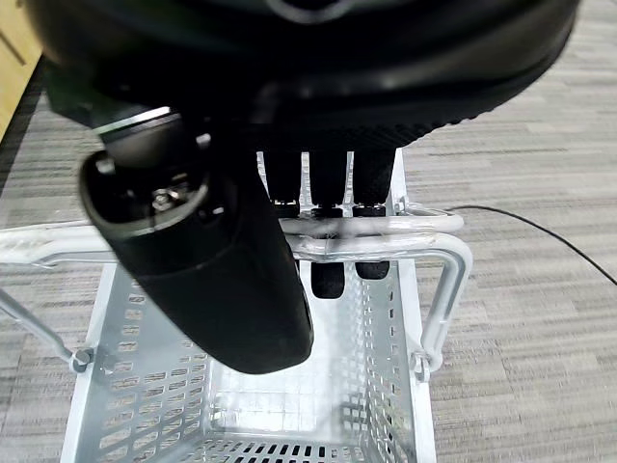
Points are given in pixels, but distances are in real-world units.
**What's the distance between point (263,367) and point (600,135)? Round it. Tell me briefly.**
Around 1.26 meters.

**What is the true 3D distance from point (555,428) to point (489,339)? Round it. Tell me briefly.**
approx 0.19 meters

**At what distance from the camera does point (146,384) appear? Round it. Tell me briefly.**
Approximately 0.28 meters.

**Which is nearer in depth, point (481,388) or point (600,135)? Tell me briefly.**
Going with point (481,388).

